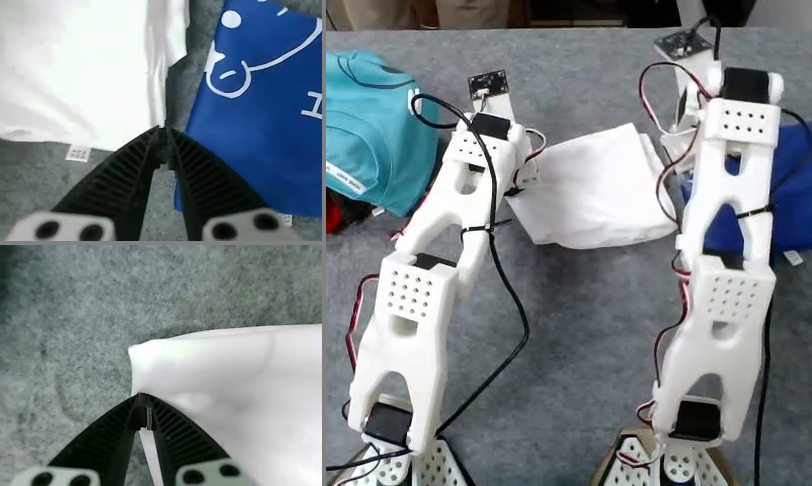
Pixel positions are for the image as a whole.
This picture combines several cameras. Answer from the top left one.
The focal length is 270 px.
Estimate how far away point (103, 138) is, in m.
0.197
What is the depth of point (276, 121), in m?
0.183
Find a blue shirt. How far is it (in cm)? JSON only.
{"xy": [276, 157], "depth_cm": 19.2}
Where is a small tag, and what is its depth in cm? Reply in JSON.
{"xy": [78, 153], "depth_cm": 20.4}
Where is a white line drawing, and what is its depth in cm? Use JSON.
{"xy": [247, 82], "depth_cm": 17.4}
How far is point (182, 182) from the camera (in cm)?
10.0
